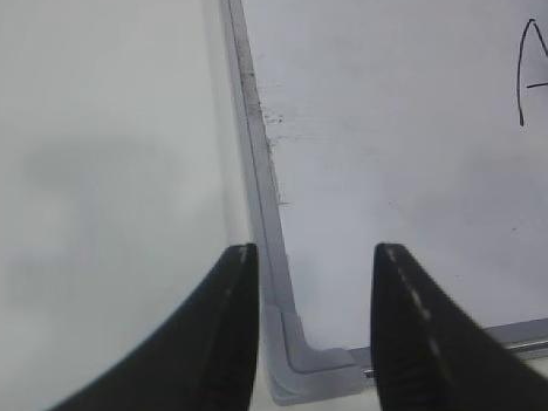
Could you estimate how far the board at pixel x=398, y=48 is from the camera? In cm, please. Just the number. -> 45.3
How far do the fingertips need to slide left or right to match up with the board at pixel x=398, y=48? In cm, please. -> 6.9 to the right
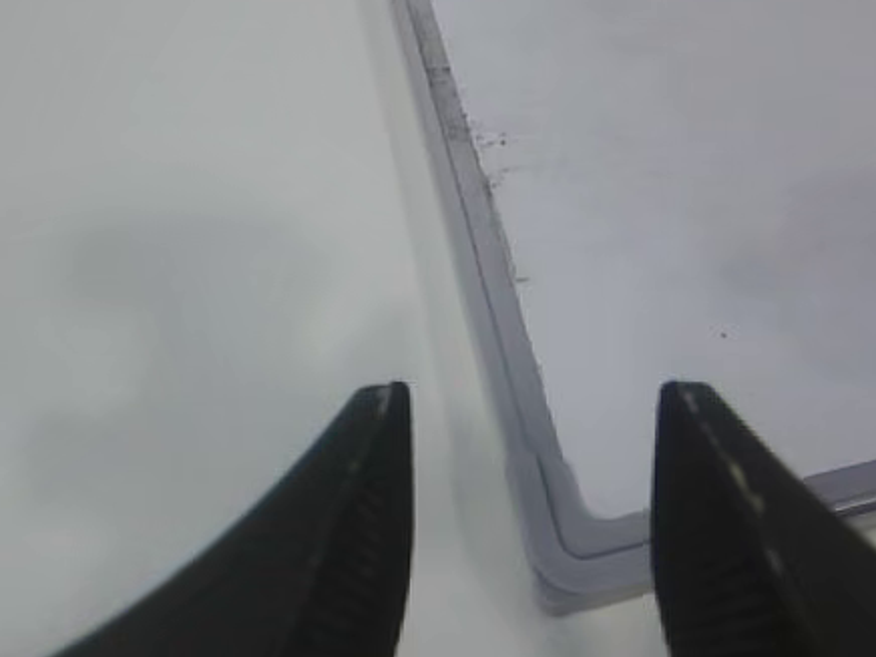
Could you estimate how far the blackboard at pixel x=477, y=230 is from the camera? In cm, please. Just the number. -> 37.7
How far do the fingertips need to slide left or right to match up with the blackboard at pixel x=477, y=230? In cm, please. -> 1.9 to the left
